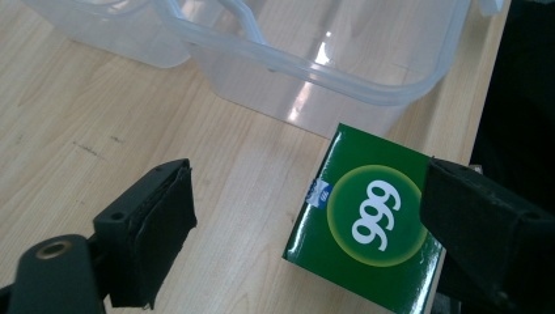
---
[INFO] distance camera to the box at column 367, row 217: 154 mm
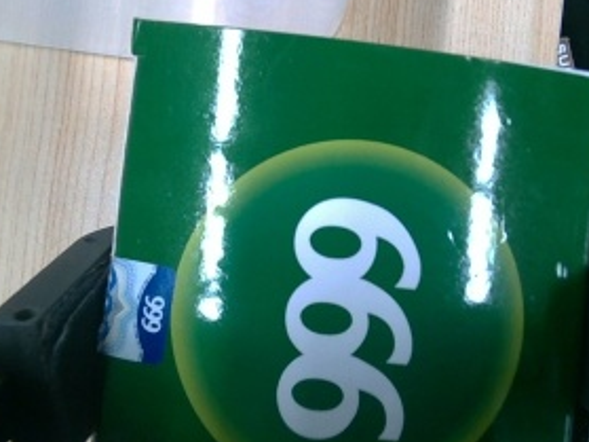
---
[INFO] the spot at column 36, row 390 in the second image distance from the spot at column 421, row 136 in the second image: 68 mm
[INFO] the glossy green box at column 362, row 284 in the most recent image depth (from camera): 72 mm
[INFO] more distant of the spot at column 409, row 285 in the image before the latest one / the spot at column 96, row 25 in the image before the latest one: The spot at column 96, row 25 in the image before the latest one
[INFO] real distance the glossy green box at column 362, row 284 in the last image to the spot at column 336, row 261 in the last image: 5 mm
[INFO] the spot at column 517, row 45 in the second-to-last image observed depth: 291 mm
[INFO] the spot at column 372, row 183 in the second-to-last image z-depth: 160 mm
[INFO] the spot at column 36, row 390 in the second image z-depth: 63 mm
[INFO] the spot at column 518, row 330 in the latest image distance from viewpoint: 73 mm
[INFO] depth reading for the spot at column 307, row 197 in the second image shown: 72 mm
